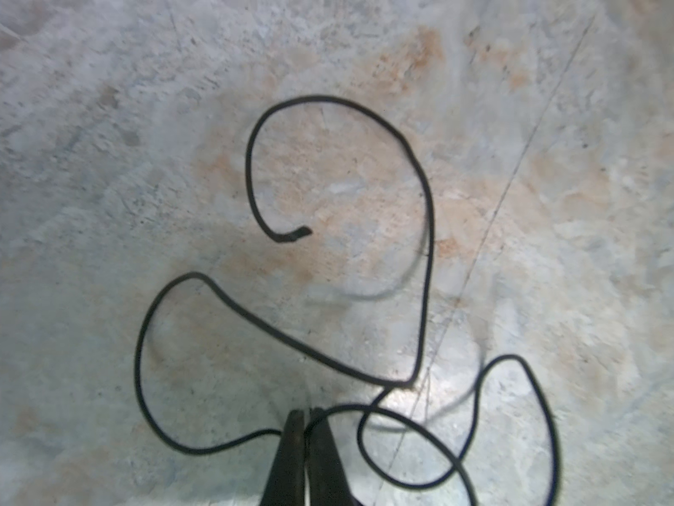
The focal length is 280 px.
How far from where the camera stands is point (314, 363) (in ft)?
0.323

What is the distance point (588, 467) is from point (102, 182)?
20.1cm

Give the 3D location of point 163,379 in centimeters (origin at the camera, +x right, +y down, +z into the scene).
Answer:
(-5.9, 4.0, 9.0)

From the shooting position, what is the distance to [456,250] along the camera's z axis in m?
0.106

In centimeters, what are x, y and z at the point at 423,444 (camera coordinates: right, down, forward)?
(3.1, 6.6, 10.7)

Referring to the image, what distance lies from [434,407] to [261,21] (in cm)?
13.7

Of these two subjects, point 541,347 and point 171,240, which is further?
point 541,347

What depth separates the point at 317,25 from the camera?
0.094m

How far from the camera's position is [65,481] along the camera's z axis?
8.5cm

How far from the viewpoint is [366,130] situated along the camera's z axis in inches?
3.88

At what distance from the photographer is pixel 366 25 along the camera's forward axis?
0.097 m

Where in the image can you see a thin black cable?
(431, 240)

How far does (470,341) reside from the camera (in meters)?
0.108

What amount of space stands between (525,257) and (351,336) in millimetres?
68

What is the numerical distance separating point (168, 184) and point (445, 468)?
0.446ft

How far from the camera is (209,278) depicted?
0.091 metres

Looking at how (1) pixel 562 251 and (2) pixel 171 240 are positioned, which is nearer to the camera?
(2) pixel 171 240
